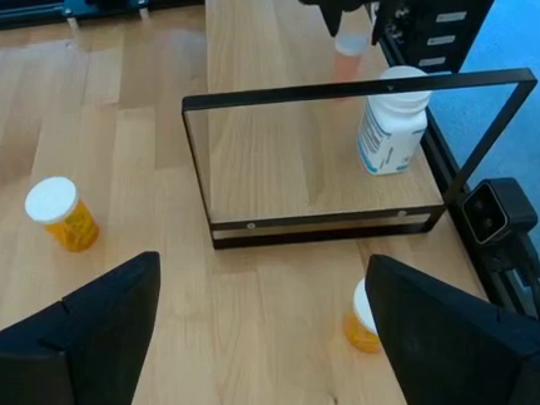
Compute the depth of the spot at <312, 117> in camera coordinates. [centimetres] 41.1 cm
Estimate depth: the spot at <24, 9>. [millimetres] 584 mm
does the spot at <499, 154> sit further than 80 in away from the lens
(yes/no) no
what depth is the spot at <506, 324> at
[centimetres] 7.2 cm
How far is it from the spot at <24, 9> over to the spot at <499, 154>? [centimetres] 151.7 cm
